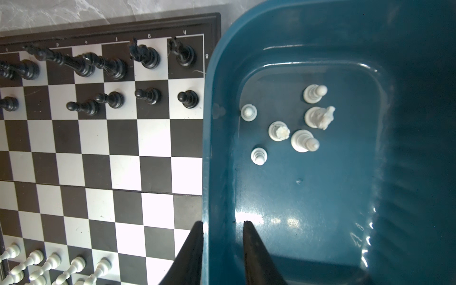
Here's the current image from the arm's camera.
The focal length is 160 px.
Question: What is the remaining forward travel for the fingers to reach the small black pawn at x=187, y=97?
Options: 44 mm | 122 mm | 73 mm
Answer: 73 mm

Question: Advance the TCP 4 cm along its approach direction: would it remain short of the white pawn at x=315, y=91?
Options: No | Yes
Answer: Yes

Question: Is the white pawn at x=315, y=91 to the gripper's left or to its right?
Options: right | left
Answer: right

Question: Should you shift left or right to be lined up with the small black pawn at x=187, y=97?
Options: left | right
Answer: left

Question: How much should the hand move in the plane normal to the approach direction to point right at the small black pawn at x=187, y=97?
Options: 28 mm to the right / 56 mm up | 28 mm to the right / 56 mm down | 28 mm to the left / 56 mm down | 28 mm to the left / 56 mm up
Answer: 28 mm to the left / 56 mm up

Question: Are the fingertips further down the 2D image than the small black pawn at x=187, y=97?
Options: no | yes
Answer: yes

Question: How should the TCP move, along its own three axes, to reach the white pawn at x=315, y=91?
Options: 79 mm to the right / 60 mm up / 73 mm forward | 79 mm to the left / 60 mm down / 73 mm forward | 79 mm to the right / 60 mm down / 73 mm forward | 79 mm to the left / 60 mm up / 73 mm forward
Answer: 79 mm to the right / 60 mm up / 73 mm forward

